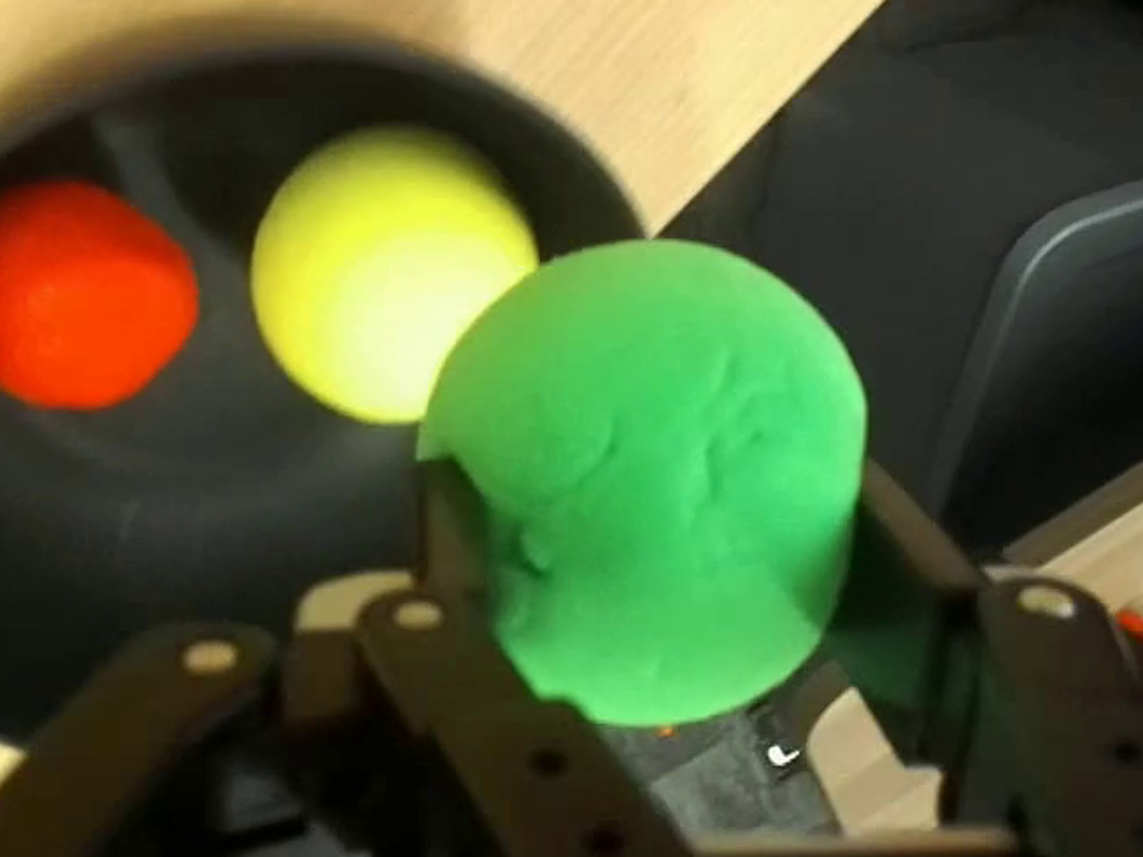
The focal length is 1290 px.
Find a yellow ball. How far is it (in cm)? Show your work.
Position in the image: (397, 239)
Endpoints: (292, 378), (468, 149)
Span in the image = sqrt((468 - 292)**2 + (378 - 149)**2) = 289 px
Actual span ~ 5.7 cm
Depth = focal length * actual span / span in the image = 1290 * 5.7 / 289 = 25.4 cm
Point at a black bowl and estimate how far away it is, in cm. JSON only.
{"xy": [23, 528], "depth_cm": 29.3}
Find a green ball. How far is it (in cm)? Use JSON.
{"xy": [646, 414], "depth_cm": 15.0}
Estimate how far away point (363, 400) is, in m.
0.262
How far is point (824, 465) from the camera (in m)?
0.151
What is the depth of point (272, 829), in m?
0.116
